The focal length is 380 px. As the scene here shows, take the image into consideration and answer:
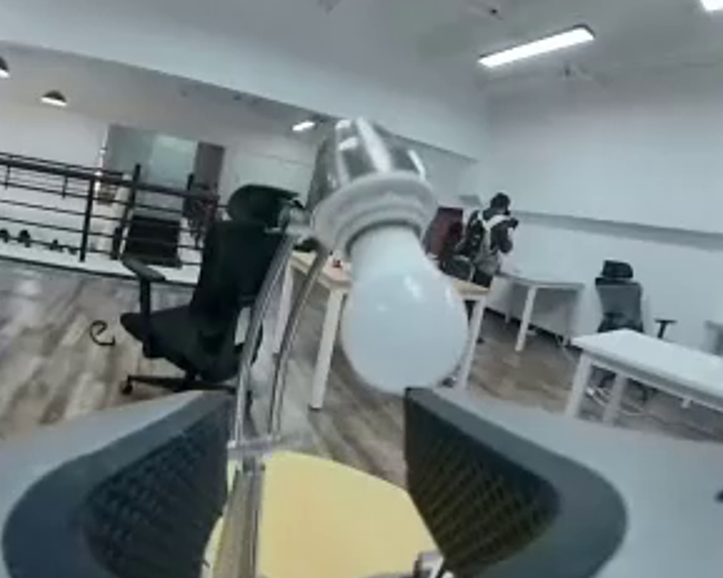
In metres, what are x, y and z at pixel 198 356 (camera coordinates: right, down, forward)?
(-0.621, 0.280, 1.410)

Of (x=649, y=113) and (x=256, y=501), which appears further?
(x=649, y=113)

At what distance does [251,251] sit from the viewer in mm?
1394

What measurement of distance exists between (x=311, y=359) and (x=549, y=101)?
4.11 meters

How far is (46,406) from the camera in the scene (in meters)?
1.37

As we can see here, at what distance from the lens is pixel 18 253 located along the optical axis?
9.183 feet

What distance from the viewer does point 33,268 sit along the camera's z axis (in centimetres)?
275.1

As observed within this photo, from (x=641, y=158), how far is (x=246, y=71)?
419.0 centimetres

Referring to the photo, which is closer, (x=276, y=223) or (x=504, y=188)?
(x=276, y=223)

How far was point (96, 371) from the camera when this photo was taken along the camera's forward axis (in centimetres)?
175.1

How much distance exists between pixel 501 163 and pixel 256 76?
10.938ft

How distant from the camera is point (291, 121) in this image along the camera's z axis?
5120mm

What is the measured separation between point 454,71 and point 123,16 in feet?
13.22

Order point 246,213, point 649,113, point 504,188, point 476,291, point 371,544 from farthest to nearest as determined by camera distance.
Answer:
1. point 504,188
2. point 649,113
3. point 476,291
4. point 246,213
5. point 371,544

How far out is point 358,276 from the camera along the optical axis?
0.474ft

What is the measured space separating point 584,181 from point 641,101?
1068 mm

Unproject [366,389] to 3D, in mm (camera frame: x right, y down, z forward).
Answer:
(36, 643, 2467)

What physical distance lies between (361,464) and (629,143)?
13.013ft

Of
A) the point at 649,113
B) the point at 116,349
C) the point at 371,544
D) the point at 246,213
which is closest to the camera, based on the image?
the point at 371,544

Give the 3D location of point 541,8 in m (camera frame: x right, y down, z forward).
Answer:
(1.830, -2.573, 2.857)

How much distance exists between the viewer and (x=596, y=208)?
377.6cm

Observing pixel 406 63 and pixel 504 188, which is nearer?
pixel 406 63

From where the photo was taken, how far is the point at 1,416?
1186 mm
